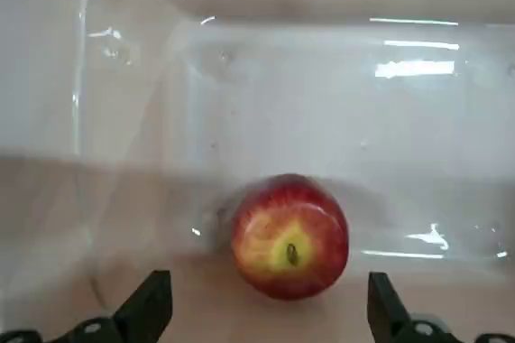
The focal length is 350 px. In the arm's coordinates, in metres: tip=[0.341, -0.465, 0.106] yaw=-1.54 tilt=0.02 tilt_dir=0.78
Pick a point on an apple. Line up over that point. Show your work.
Apple: pixel (291, 236)
Going straight down, the gripper lands at: (278, 243)
Gap right in the image ≈ 0.007 m
Gap up in the image ≈ 0.004 m
Image right, in the arm's axes = (cos(yaw), sin(yaw)) = (cos(-1.54), sin(-1.54)) = (0.031, -1.000)
Image up, in the arm's axes = (-sin(yaw), cos(yaw)) = (1.000, 0.031)
Move = gap right · image right + gap up · image up = 0.007 · (0.031, -1.000) + 0.004 · (1.000, 0.031) = (0.004, -0.007) m
New position = tip + move = (0.341, -0.465) + (0.004, -0.007) = (0.345, -0.472) m
Length of the move = √(0.004² + (-0.007)²) = 0.008 m
Already lined up (within 0.02 m)? 0.008 < 0.02, so yes
